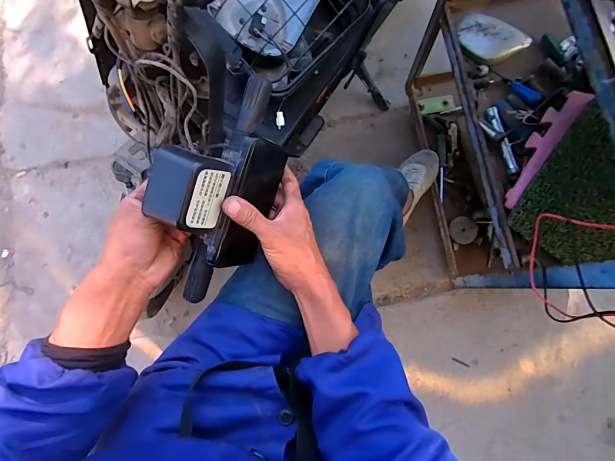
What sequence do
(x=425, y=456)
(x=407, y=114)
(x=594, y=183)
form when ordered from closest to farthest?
(x=425, y=456) < (x=594, y=183) < (x=407, y=114)

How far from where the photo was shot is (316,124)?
34.82 inches

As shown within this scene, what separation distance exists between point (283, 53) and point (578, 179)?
1.955 ft

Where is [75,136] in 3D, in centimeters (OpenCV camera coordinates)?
(-79.5, -32.1, 115.8)

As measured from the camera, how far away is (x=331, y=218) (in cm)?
43.5

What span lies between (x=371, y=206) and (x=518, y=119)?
0.44 m

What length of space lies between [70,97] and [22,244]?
52.6cm

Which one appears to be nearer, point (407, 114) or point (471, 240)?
point (471, 240)

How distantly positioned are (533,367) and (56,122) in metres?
1.68

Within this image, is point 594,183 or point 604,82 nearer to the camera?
point 604,82

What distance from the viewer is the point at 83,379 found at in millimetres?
319

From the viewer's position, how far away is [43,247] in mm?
1111

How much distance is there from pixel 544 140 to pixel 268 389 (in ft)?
2.19

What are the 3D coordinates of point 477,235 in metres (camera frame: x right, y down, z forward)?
(0.462, 0.014, 0.917)

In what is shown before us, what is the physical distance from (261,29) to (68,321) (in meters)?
0.64

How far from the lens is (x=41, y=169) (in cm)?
114.7

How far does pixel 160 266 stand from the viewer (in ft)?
1.24

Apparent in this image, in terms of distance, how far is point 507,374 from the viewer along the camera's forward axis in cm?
93.5

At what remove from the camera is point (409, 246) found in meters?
1.02

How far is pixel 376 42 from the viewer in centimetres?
117.9

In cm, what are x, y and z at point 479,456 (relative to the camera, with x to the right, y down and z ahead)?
(46.1, 60.5, 90.7)

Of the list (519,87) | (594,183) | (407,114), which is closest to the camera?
(594,183)

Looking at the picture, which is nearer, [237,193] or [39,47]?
[237,193]
